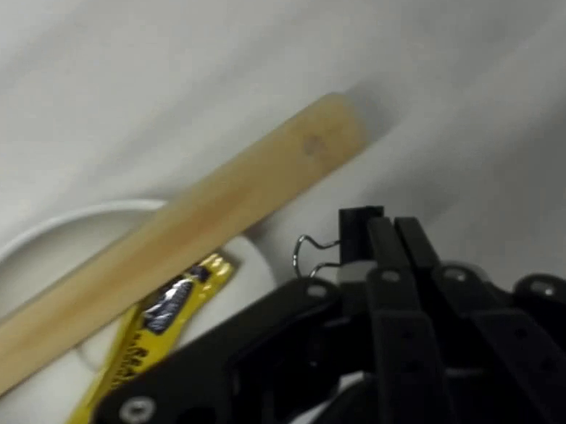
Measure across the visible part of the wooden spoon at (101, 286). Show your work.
Physical size: about 2.1 cm
Edge pixels: (85, 262), (120, 313)
Apparent size = sqrt((120 - 85)^2 + (313 - 262)^2) = 62 px
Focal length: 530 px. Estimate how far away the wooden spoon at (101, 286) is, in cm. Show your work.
Distance from the camera = focal length * physical size / apparent size = 530 * 2.1 / 62 = 18.0 cm
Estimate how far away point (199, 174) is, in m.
0.205
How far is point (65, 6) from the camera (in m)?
0.171
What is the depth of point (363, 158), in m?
0.231
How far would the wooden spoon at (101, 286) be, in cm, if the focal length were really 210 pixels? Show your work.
Distance from the camera = focal length * physical size / apparent size = 210 * 2.1 / 62 = 7.1 cm
